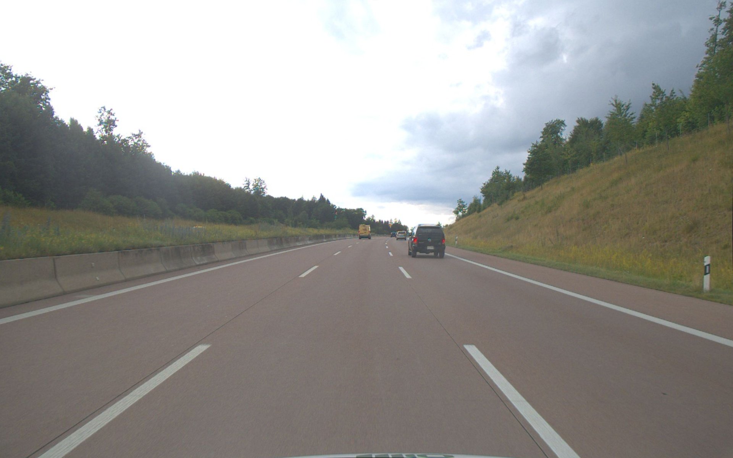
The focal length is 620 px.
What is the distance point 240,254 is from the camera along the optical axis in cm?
3213

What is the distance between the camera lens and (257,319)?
10274 millimetres

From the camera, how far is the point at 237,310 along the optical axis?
37.5ft

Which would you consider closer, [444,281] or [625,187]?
[444,281]

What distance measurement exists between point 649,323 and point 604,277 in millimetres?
10879

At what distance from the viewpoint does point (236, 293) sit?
1432 centimetres

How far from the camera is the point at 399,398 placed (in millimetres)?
5642

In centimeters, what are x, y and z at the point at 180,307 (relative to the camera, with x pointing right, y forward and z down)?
(-362, 1157, 148)

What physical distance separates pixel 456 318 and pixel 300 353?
3.80 m

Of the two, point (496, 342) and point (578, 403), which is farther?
point (496, 342)

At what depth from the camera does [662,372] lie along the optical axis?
6773mm

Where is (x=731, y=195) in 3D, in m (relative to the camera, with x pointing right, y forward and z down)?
(16.79, 28.80, -1.34)

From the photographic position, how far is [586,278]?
67.5 feet

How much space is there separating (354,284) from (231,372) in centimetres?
1067

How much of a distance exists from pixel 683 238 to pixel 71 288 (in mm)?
25111

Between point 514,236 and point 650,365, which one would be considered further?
point 514,236

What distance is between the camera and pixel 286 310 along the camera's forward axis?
37.4 feet

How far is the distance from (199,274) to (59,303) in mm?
7607

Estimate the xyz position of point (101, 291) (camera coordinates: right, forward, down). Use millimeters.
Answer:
(-6340, 14432, 1479)

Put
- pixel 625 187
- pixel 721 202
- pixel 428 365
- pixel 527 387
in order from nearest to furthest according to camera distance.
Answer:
pixel 527 387, pixel 428 365, pixel 721 202, pixel 625 187

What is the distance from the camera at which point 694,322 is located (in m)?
10.6

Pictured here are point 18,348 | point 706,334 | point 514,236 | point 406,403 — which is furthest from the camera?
point 514,236

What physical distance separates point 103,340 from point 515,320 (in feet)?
21.3
